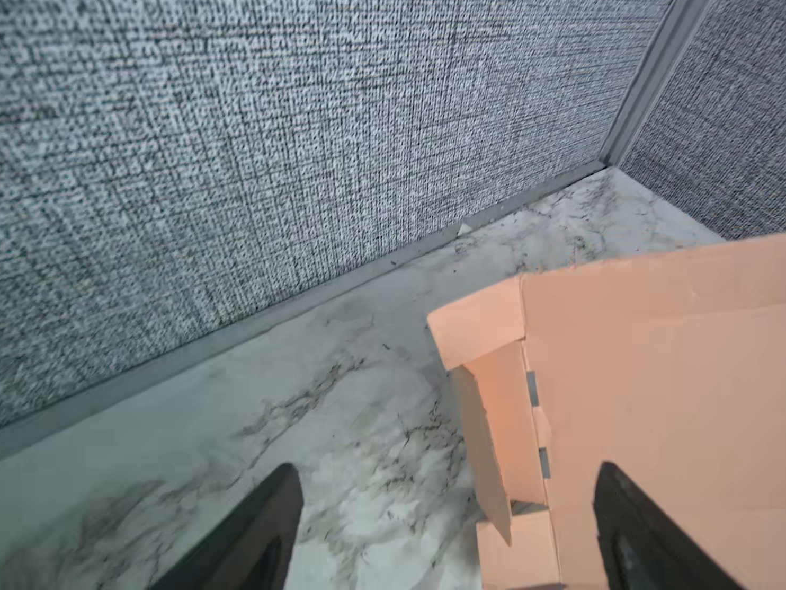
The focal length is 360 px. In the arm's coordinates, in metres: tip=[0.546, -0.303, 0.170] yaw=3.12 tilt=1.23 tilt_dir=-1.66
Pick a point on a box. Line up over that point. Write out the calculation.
Box: at (734, 368)
Spot straight below the gripper: (393, 574)
Gap right in the image ≈ 0.143 m
Gap up in the image ≈ 0.058 m
Image right, in the arm's axes = (cos(yaw), sin(yaw)) = (cos(3.12), sin(3.12)) = (-1.000, 0.022)
Image up, in the arm's axes = (-sin(yaw), cos(yaw)) = (-0.022, -1.000)
Move = gap right × image right + gap up × image up = 0.143 × (-1.000, 0.022) + 0.058 × (-0.022, -1.000) = (-0.144, -0.055) m
Goal = tip + move = (0.546, -0.303) + (-0.144, -0.055) = (0.402, -0.358) m
Distance to move = √((-0.144)² + (-0.055)²) = 0.154 m
Lined up to begin with (within 0.02 m)? 0.154 ≥ 0.02, so no
